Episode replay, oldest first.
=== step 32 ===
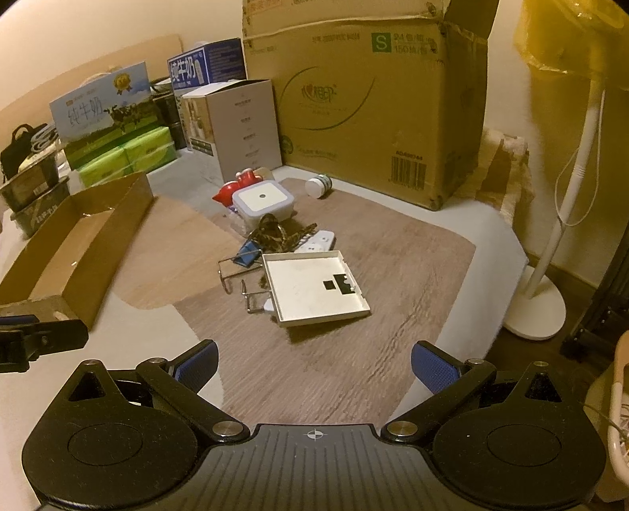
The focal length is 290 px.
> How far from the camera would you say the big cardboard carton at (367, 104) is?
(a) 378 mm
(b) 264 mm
a
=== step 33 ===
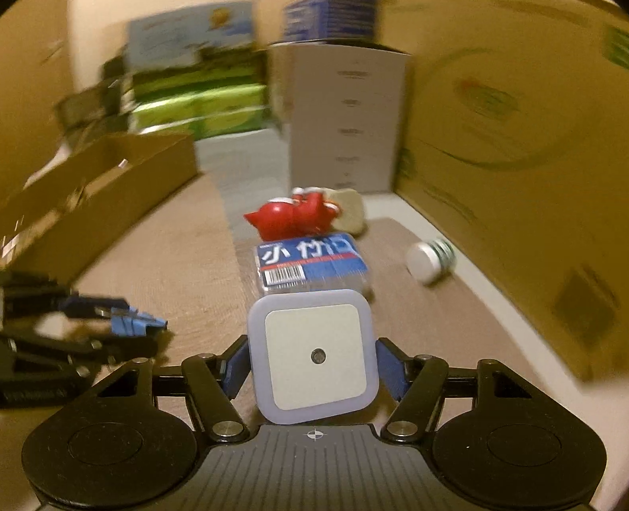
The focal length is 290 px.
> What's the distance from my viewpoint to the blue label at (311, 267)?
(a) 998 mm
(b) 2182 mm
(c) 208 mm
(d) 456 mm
c
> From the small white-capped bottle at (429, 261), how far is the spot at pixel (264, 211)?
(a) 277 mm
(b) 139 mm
b
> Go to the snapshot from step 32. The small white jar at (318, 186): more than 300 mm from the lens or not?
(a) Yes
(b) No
a
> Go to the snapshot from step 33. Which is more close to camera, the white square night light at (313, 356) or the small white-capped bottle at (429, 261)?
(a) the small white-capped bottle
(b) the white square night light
b
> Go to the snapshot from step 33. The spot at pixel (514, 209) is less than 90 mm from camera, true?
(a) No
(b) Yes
a
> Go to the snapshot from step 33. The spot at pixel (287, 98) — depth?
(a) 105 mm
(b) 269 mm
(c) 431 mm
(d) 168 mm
b
